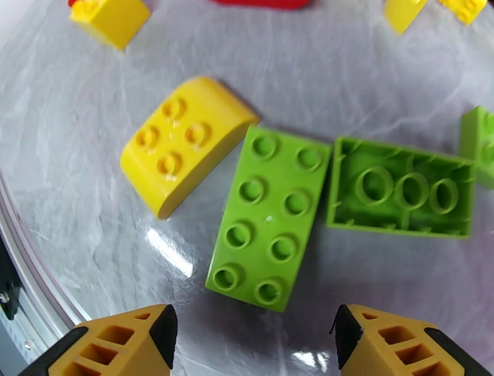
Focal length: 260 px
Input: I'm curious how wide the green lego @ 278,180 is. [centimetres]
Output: 3.1 centimetres.
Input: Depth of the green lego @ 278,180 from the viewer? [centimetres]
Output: 9.1 centimetres.
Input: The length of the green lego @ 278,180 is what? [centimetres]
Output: 6.3 centimetres.
